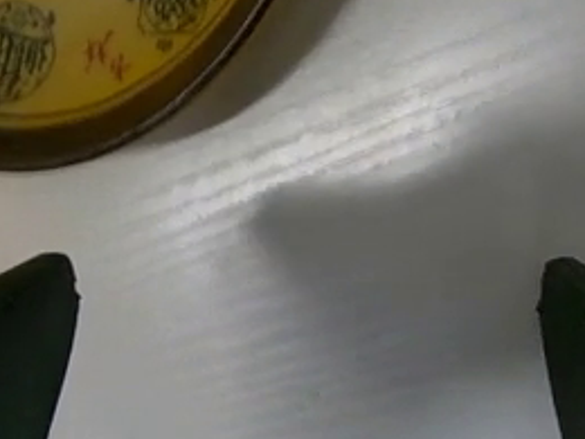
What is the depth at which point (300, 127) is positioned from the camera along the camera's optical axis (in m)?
0.165

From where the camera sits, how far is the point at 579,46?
140mm

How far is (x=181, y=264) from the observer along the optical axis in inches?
7.16

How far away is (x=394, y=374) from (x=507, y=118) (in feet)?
0.170

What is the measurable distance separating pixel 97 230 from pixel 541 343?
0.094 metres

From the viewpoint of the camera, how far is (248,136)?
0.170 meters

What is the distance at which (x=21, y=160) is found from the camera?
0.178 m

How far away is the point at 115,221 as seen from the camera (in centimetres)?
18.7

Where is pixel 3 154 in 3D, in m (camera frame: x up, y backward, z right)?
(0.013, -0.180, -0.058)

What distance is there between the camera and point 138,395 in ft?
0.631

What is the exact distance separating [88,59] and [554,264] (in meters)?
0.099

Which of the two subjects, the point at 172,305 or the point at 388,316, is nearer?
the point at 388,316

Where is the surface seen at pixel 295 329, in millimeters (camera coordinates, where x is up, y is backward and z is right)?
(-21, -172, 1)

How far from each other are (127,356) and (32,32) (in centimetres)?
7.1

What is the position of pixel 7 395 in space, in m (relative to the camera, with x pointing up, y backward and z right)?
(-0.024, -0.125, -0.039)

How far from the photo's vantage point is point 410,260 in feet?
0.523

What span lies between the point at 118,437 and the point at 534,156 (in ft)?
0.360

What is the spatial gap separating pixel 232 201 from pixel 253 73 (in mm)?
25

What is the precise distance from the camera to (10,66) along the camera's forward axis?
18.7 cm
